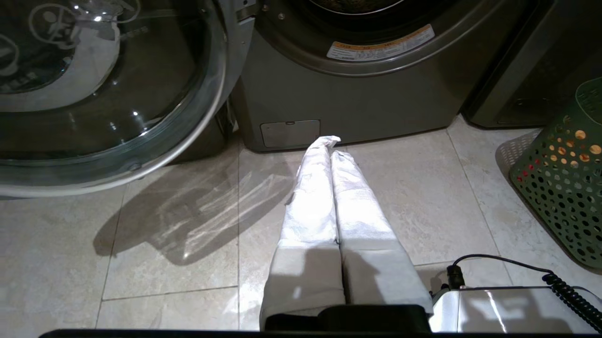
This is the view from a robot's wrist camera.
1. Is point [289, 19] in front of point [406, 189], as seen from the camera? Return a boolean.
true
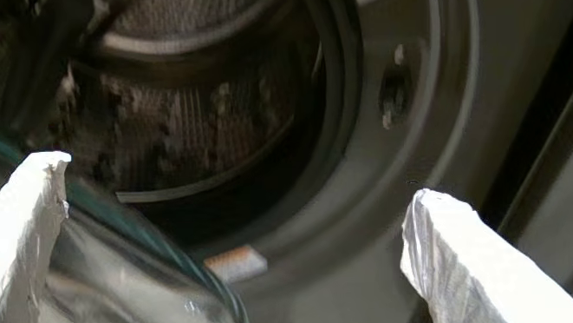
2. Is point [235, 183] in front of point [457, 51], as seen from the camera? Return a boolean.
false
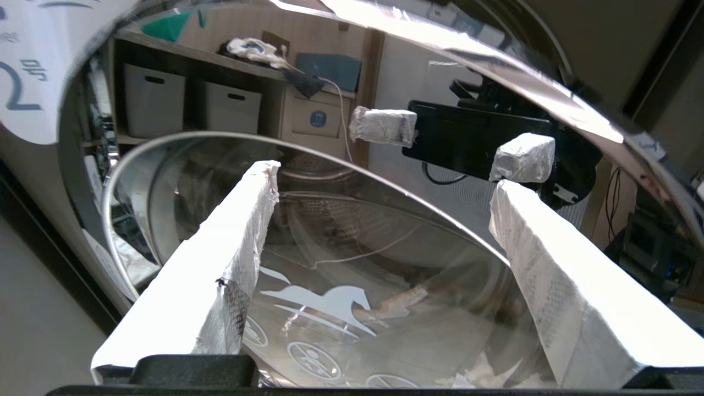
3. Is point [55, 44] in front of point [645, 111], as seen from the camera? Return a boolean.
true
